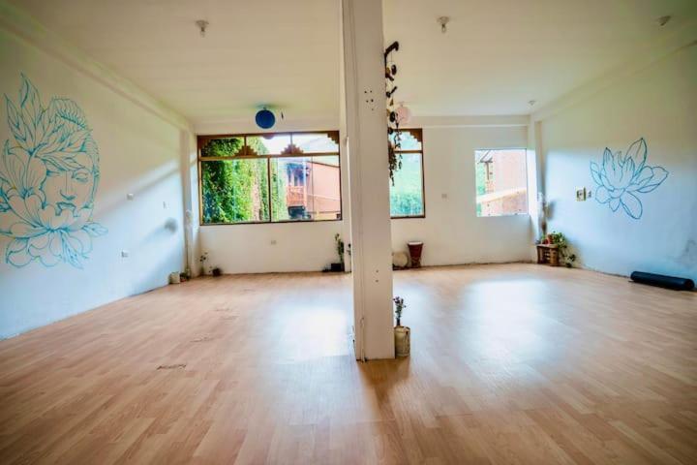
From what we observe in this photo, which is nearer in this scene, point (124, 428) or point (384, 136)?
point (124, 428)

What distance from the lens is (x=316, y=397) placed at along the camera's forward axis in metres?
2.26

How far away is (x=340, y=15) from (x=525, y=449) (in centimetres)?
398

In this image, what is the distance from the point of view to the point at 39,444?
183 cm

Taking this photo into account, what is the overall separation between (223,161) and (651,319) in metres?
7.74

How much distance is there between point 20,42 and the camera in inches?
158

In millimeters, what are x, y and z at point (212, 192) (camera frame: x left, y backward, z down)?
(3032, -8242, -896)

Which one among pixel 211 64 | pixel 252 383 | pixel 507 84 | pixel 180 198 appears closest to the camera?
pixel 252 383

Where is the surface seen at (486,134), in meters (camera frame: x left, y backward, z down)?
(-3.13, -8.39, -2.23)

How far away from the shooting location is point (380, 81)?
2826 millimetres

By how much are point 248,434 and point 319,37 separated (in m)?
4.37

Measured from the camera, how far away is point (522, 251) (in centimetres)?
839

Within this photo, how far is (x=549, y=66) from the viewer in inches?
228

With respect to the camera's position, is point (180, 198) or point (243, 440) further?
point (180, 198)

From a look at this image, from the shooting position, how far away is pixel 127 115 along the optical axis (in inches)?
232

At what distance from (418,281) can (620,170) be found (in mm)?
3724

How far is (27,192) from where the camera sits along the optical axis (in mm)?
4027

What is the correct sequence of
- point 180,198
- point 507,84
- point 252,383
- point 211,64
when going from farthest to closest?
point 180,198
point 507,84
point 211,64
point 252,383

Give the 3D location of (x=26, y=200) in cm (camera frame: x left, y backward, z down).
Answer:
(350, -402, -35)

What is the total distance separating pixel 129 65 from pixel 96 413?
485 cm

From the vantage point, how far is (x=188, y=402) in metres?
2.24

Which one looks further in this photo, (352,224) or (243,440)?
(352,224)

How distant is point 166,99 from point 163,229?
2.34 metres
